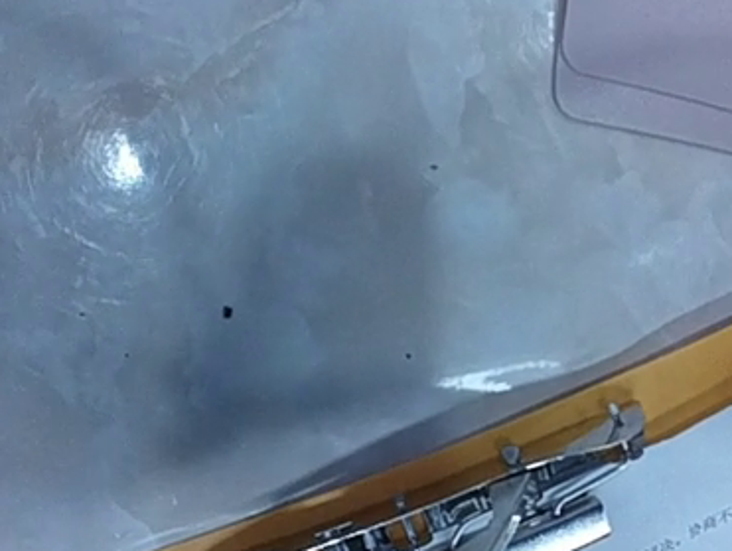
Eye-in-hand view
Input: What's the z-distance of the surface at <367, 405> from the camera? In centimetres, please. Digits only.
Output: 13.8
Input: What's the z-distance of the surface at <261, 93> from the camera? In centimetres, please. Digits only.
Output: 12.8
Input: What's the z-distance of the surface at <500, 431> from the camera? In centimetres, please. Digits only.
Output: 14.2
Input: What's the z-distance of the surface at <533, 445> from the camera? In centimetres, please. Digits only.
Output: 14.2
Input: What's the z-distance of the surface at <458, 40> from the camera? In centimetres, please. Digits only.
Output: 13.5
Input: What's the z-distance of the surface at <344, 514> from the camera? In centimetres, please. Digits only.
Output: 13.7
